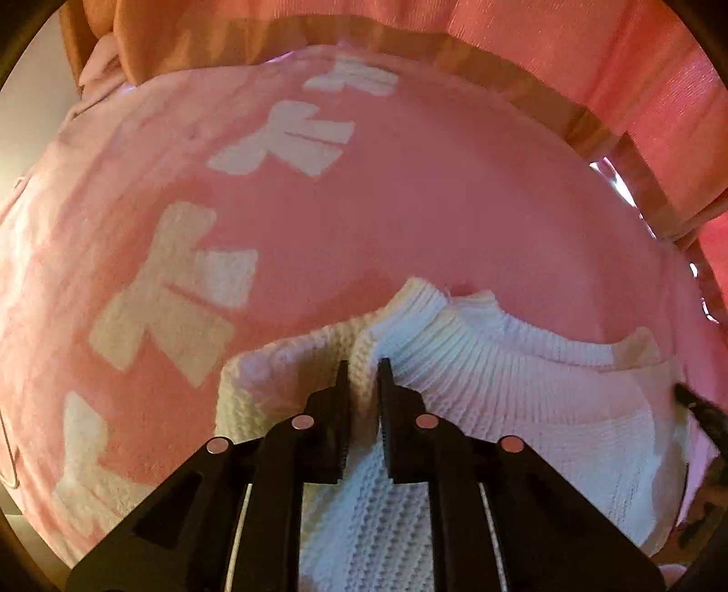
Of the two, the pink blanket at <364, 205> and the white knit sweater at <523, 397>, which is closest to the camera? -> The white knit sweater
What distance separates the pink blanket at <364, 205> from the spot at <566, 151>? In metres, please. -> ~0.342 m
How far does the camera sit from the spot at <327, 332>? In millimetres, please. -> ~127 mm
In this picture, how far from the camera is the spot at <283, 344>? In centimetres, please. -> ~11.9 cm
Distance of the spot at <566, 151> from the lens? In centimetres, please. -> ~27.9 cm
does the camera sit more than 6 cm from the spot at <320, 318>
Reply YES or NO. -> YES
